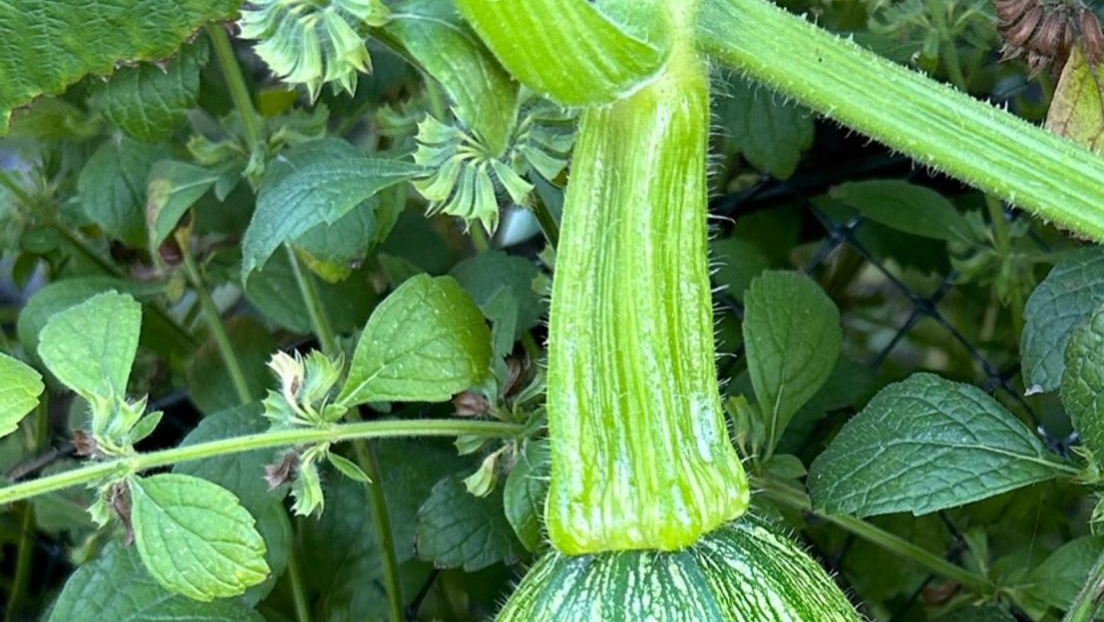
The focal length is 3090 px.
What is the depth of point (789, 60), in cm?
47.8
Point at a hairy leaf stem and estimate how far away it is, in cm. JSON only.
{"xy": [140, 465], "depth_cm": 50.3}
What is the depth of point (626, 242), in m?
0.484
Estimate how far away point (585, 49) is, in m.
0.464
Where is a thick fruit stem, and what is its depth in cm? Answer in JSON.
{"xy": [636, 333], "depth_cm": 48.6}
